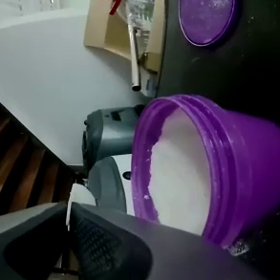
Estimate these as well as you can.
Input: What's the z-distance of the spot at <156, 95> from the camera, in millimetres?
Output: 512 mm
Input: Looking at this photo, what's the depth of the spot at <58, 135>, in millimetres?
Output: 1436 mm
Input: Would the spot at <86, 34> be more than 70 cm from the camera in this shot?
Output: yes
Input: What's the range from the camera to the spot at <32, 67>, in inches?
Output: 37.4 in
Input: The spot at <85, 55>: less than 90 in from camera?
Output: yes
